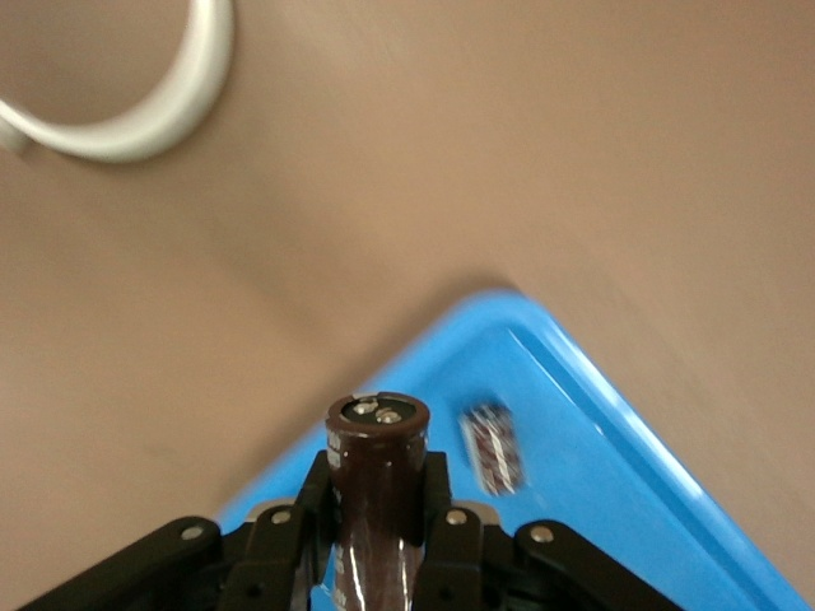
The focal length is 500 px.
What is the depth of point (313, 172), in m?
0.30
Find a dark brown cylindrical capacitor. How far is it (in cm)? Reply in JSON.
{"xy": [377, 432], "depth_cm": 12.9}
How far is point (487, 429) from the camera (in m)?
0.29
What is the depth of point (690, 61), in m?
0.27
